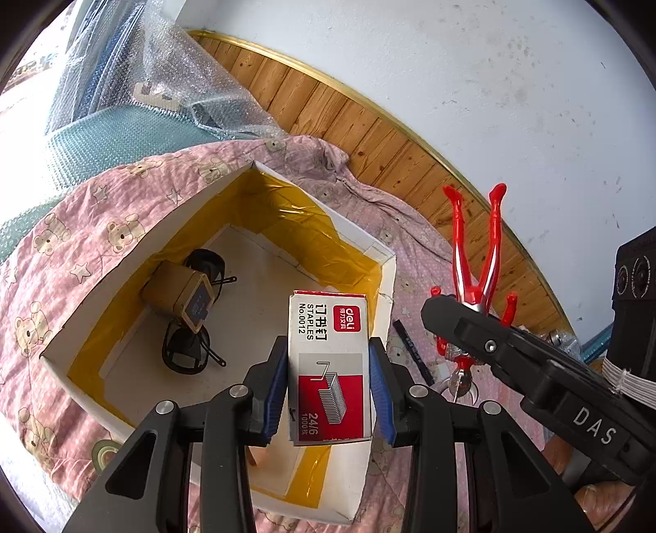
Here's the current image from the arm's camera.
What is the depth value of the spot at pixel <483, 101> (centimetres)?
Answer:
41
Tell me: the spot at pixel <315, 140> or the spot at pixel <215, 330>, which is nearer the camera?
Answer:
spot at pixel <215, 330>
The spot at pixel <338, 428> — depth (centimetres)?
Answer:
10
